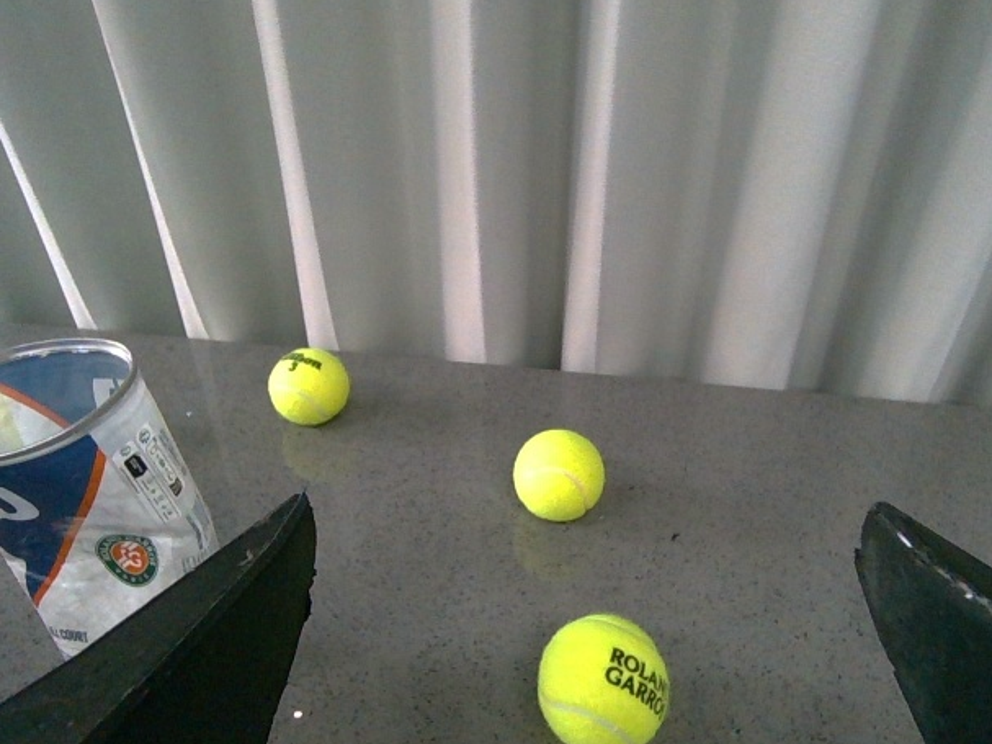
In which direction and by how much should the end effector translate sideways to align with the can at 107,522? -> Left: 18.4 cm.
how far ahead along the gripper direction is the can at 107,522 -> 12.7 cm.
